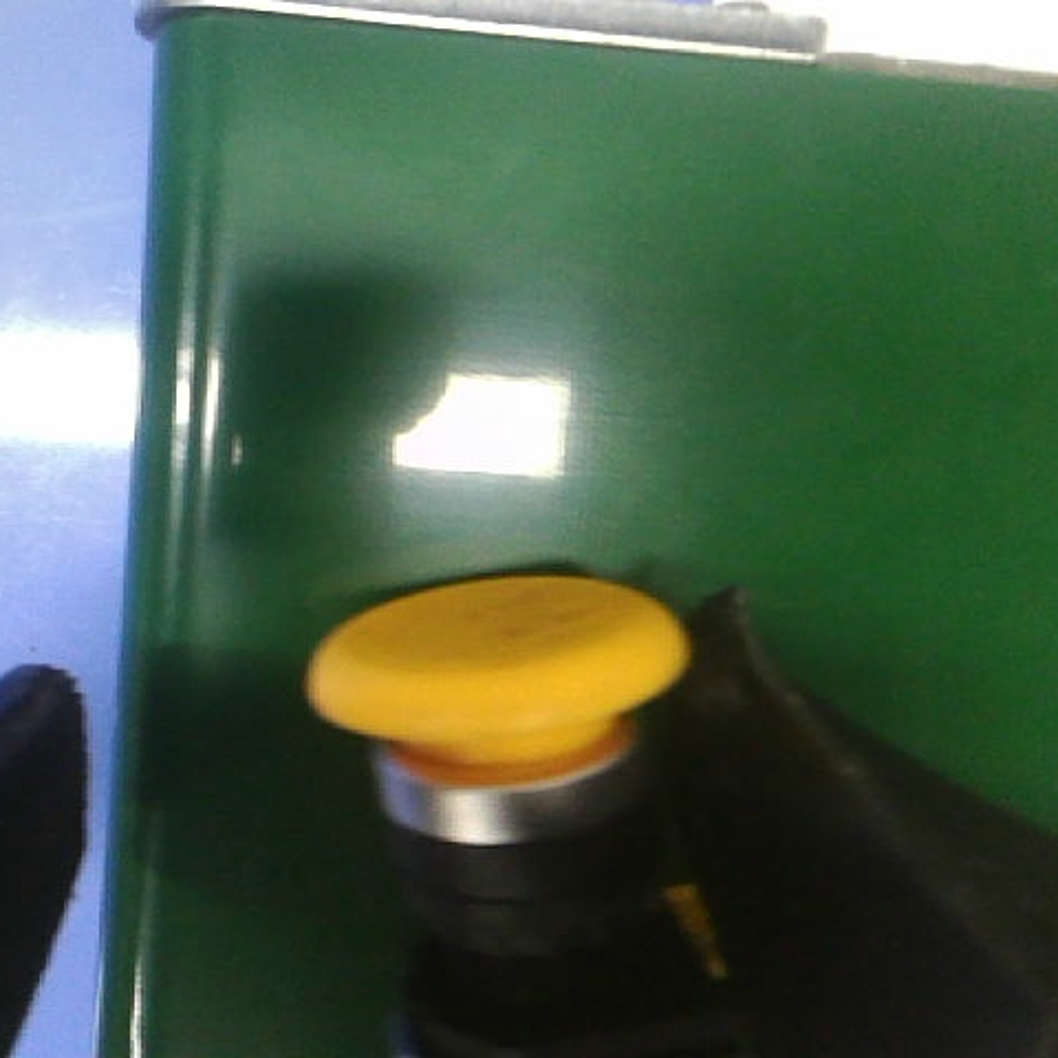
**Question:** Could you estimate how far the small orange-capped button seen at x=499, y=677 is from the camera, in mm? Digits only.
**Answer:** 107

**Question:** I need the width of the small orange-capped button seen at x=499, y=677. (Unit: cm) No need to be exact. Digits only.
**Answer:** 4

